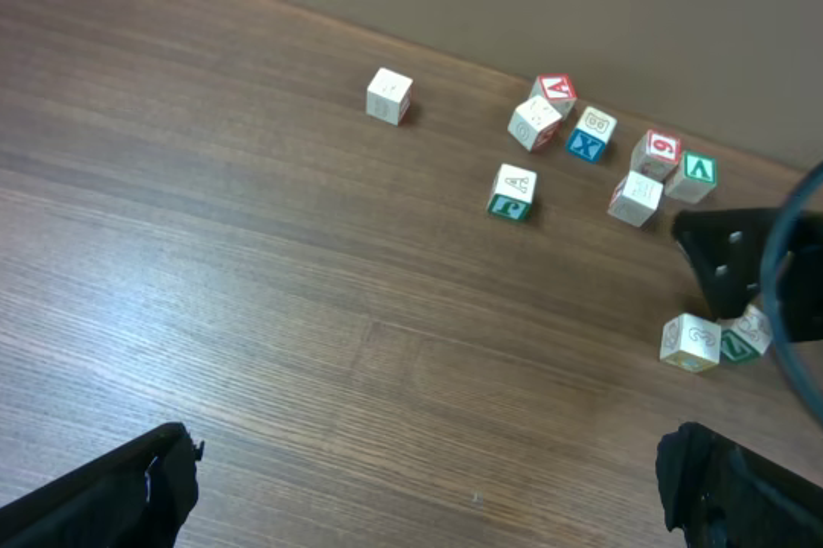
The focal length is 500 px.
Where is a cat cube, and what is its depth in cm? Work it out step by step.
Position in the image: (534, 124)
Edges: (517, 139), (550, 105)
Apparent size = √((550 − 517)² + (139 − 105)²) = 47 px
Real size ≈ 4.0 cm
Depth = focal length × real size ÷ apparent size = 500 × 4.0 ÷ 47 = 42.6 cm
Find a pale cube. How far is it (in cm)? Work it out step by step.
Position in the image: (636, 198)
Edges: (625, 222), (645, 177)
Apparent size = √((645 − 625)² + (222 − 177)²) = 49 px
Real size ≈ 4.0 cm
Depth = focal length × real size ÷ apparent size = 500 × 4.0 ÷ 49 = 40.8 cm
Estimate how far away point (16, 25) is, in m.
0.430
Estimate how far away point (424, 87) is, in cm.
46.3
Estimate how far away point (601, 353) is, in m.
0.373
